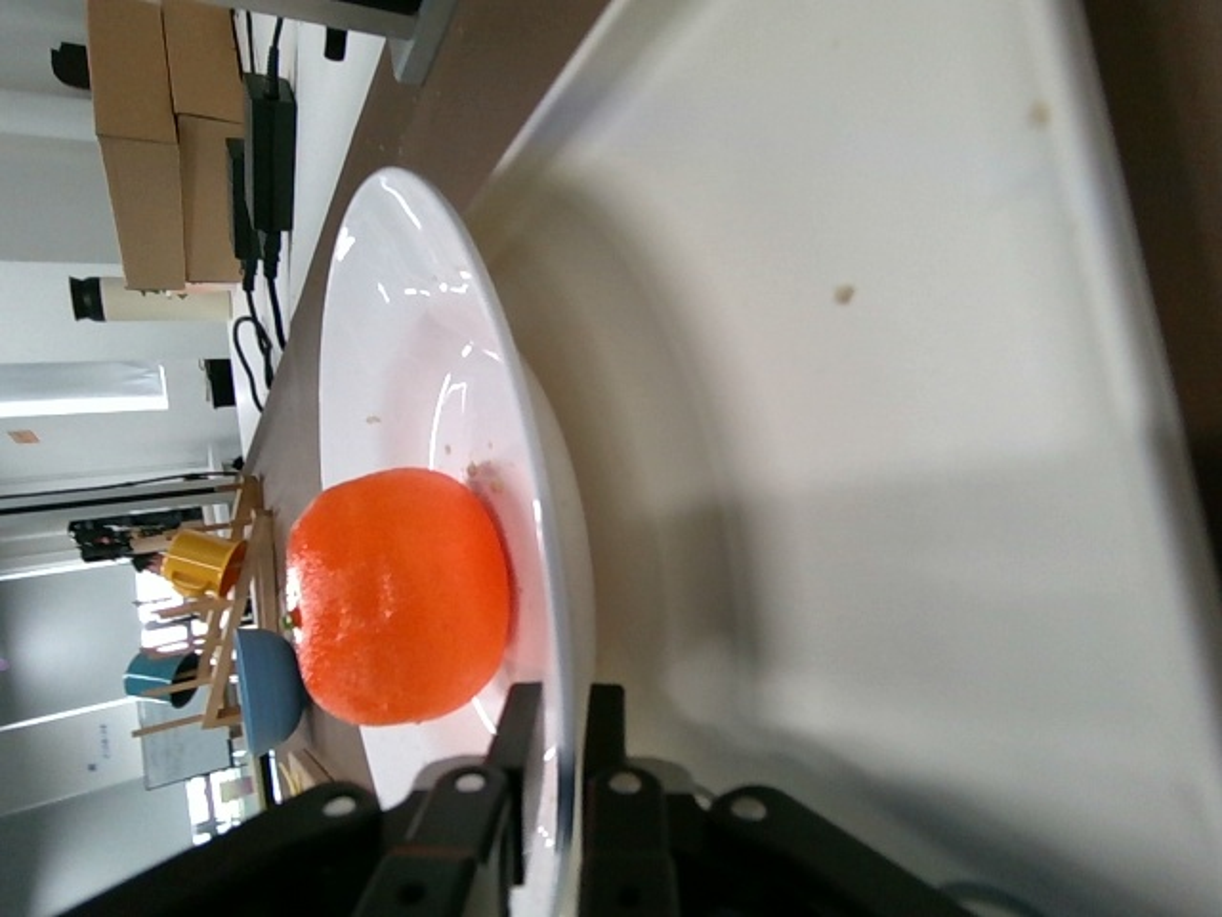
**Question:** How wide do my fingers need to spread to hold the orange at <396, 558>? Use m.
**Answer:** Approx. 0.058 m

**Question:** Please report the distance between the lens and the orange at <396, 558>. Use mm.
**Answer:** Approx. 198 mm

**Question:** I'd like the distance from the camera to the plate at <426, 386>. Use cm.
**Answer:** Approx. 24.9 cm

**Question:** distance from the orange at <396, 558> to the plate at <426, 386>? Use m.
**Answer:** Approx. 0.072 m

